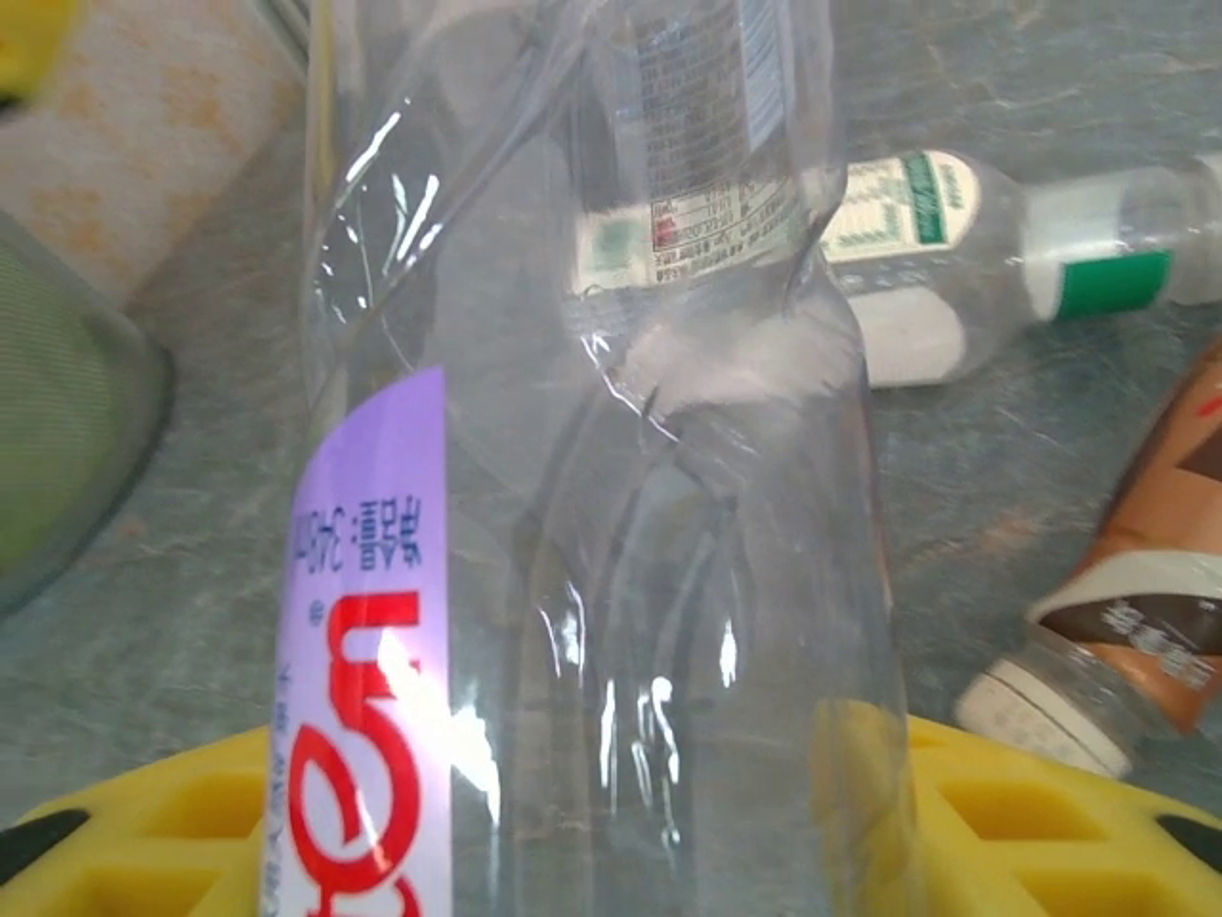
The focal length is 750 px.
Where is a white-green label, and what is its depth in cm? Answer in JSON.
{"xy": [913, 201], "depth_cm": 20.7}
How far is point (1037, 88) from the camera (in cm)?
30.5
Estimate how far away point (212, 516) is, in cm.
34.0
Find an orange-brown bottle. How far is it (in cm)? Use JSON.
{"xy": [1117, 667], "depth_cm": 15.3}
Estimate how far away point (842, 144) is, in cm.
32.3
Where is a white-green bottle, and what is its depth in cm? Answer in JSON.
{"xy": [951, 256], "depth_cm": 19.9}
